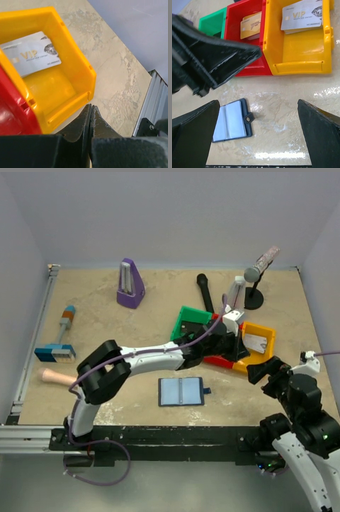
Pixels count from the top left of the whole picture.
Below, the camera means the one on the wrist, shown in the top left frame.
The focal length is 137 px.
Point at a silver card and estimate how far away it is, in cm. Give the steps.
Position in the image: (30, 52)
Opposite edges: (24, 37), (36, 71)
Span in the image = √((36 - 24)² + (71 - 37)²) = 36 px
Actual span ≈ 6.4 cm
Distance = focal length · actual span / span in the image = 137 · 6.4 / 36 = 24.4 cm
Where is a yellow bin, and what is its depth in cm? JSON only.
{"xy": [55, 81], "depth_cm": 27.6}
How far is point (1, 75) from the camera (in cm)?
16.0
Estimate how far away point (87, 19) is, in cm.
38.1
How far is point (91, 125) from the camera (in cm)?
9.0
